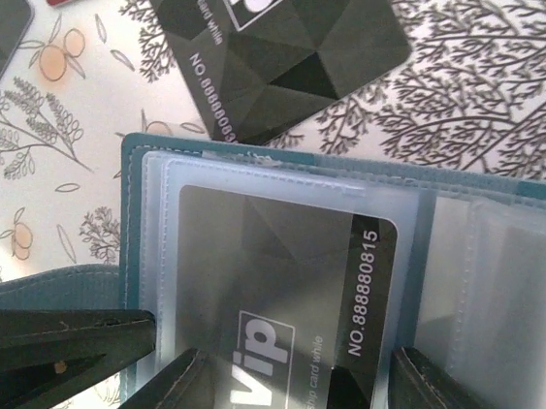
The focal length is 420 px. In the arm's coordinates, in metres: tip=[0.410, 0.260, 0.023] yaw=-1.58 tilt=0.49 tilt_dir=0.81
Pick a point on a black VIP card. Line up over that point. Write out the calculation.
Black VIP card: pixel (279, 47)
Spot straight below the gripper: (306, 370)
Error right in the image ≈ -0.010 m
Error up in the image ≈ 0.075 m
Image right, in the arm's axes = (cos(yaw), sin(yaw)) = (cos(-1.58), sin(-1.58)) = (-0.009, -1.000)
Image up, in the arm's axes = (-sin(yaw), cos(yaw)) = (1.000, -0.009)
Move = error right × image right + error up × image up = -0.010 × (-0.009, -1.000) + 0.075 × (1.000, -0.009) = (0.075, 0.009) m
New position = tip + move = (0.410, 0.260) + (0.075, 0.009) = (0.485, 0.269) m
Length of the move = √(0.075² + 0.009²) = 0.076 m
Already lined up (within 0.02 m)? 0.076 ≥ 0.02, so no
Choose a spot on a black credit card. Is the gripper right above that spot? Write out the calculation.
Black credit card: pixel (285, 263)
Spot straight below the gripper: (306, 370)
Error right in the image ≈ -0.003 m
Error up in the image ≈ 0.025 m
Image right, in the arm's axes = (cos(yaw), sin(yaw)) = (cos(-1.58), sin(-1.58)) = (-0.009, -1.000)
Image up, in the arm's axes = (-sin(yaw), cos(yaw)) = (1.000, -0.009)
Move = error right × image right + error up × image up = -0.003 × (-0.009, -1.000) + 0.025 × (1.000, -0.009) = (0.025, 0.003) m
New position = tip + move = (0.410, 0.260) + (0.025, 0.003) = (0.435, 0.263) m
Length of the move = √(0.025² + 0.003²) = 0.025 m
Lined up (within 0.02 m)? 0.025 ≥ 0.02, so no
